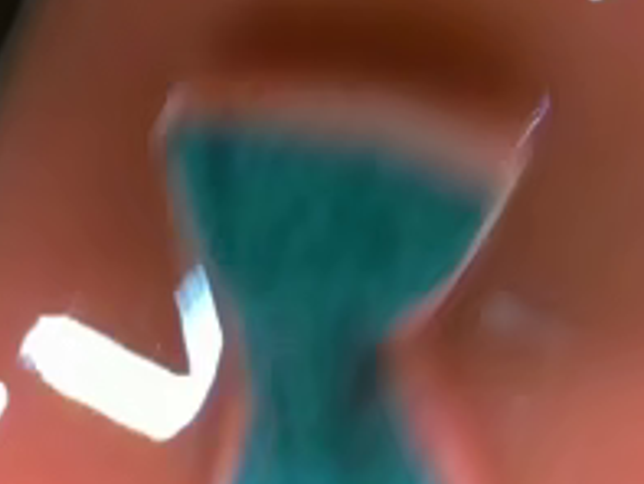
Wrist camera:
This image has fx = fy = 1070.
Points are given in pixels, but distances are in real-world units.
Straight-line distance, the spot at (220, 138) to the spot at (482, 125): 4.5 cm.
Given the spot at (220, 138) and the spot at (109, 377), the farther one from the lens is the spot at (109, 377).
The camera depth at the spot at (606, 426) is 18.9 cm.
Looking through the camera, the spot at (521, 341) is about 18.5 cm away.
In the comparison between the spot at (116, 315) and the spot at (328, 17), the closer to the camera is the spot at (328, 17).
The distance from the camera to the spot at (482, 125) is 17.1 cm.
